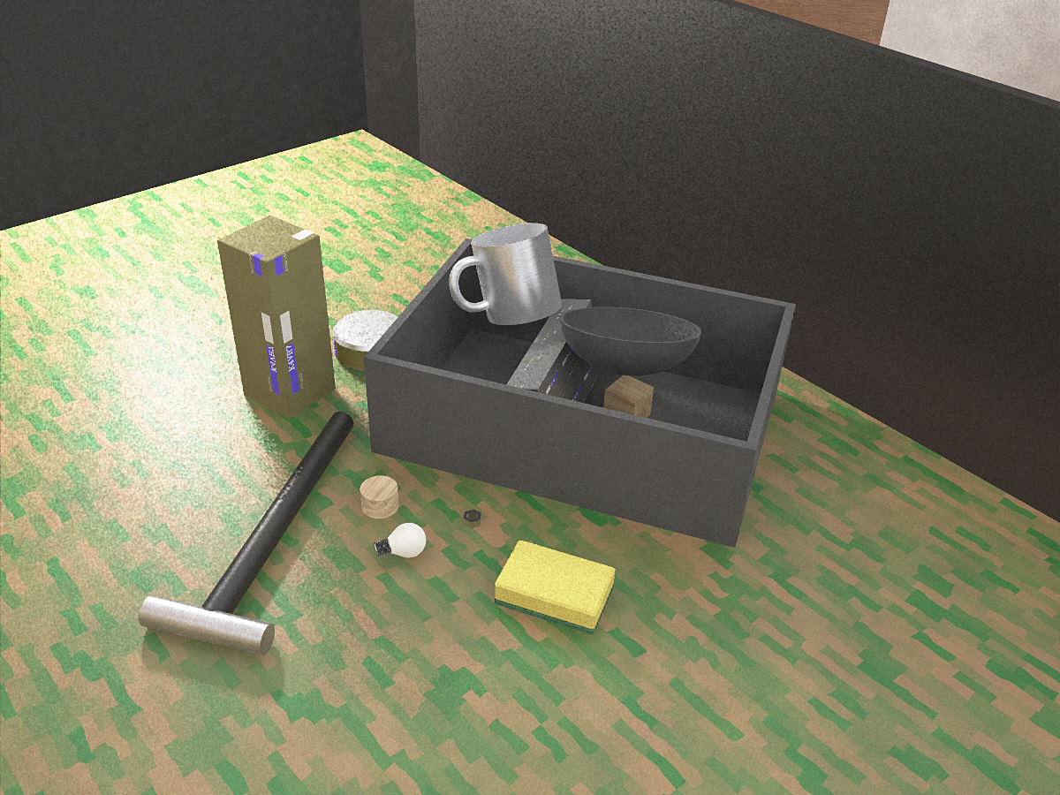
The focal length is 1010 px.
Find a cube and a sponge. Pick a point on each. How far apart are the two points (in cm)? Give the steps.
Cube: at (629, 397), depth ≈ 107.4 cm
Sponge: at (555, 586), depth ≈ 87.7 cm
Difference in the image plane ≈ 18.4 cm
Depth difference = 107.4 - 87.7 = 19.7 cm
Total distance = √(difference in the image plane² + depth difference²) = √(18.4² + 19.7²) = 27.0 cm
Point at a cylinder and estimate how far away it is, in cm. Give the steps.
Position in the image: (379, 496)
Opposite edges: (379, 476), (379, 518)
Apparent size = 518 - 476 = 42 px
True size ≈ 4.1 cm
Depth = focal length × true size / apparent size = 1010 × 4.1 / 42 = 98.6 cm
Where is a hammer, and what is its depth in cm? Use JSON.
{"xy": [249, 561], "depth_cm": 89.4}
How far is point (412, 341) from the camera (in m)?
1.065
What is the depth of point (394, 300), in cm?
128.9
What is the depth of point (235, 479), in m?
1.013
